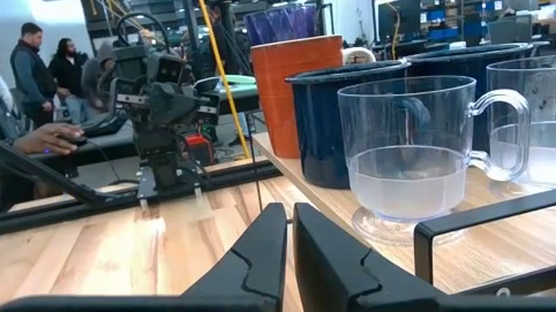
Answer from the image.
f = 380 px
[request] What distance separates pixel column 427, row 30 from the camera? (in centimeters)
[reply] 433.0cm
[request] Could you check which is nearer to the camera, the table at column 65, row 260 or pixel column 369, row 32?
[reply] The table at column 65, row 260
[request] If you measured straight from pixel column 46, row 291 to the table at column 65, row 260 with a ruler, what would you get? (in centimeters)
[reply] 7.9cm
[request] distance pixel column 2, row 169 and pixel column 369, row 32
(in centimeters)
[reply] 426.6cm
